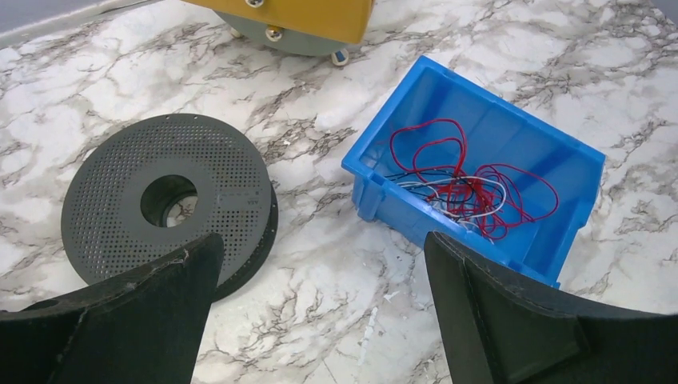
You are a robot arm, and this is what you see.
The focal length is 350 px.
Operator: From the camera's perspective, does the hand sit right or left of the black perforated spool?
A: right
B: left
Robot: A: right
Operator: Which side of the frame should the blue bin located at (x=512, y=139) be slid toward to align with the gripper?
A: right
B: left
Robot: B: left
